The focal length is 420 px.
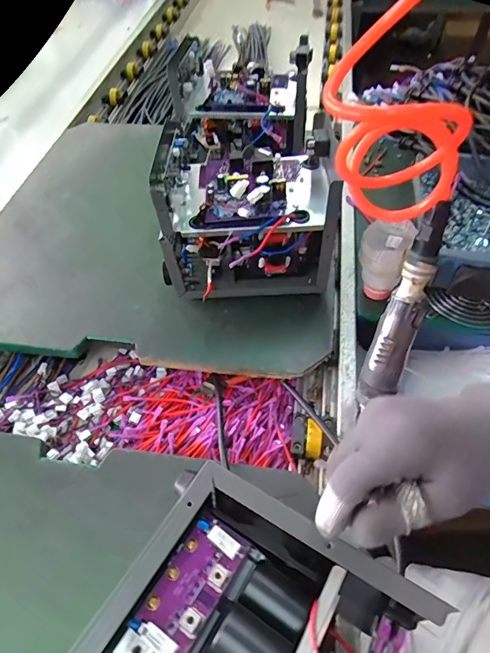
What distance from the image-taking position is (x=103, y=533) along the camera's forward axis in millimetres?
434

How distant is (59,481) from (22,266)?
37.4 centimetres

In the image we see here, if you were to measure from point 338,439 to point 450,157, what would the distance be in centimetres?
31.0

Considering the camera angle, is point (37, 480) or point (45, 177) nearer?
point (37, 480)

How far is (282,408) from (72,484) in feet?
0.880

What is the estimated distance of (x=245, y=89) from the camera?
652 millimetres

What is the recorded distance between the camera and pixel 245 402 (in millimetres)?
581

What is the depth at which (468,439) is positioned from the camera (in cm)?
26.0

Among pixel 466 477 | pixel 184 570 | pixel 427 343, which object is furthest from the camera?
pixel 427 343

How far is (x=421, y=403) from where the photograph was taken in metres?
0.270

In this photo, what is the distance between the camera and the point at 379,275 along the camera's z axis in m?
0.535

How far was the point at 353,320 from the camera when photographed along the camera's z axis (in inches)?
22.78

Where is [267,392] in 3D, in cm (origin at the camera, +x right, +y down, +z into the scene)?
(3.0, 9.0, 57.9)

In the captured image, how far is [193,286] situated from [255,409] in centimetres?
19.3

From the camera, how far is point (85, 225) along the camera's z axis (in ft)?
2.425

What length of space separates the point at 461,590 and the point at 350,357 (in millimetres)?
297

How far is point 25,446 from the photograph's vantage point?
0.483m

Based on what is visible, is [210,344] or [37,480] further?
[210,344]

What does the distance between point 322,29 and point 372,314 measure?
1249 millimetres

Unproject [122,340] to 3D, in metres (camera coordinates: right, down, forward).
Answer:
(-0.167, 0.019, 0.575)

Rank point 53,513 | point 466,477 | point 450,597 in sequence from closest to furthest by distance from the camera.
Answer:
point 466,477
point 53,513
point 450,597

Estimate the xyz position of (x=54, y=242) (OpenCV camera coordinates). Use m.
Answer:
(-0.318, -0.141, 0.707)

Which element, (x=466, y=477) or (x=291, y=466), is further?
(x=291, y=466)
